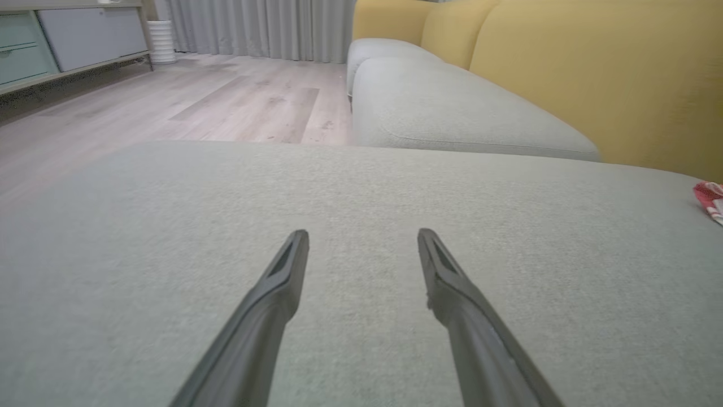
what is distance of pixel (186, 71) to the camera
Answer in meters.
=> Roughly 2.380 meters
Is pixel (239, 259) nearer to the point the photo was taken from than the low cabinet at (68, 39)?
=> Yes
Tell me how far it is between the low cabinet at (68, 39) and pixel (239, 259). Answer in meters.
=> Roughly 2.357 meters
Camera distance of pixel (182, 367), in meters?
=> Roughly 0.149 meters
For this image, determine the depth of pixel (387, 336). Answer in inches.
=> Roughly 6.7 inches
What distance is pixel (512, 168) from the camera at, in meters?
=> Roughly 0.374 meters
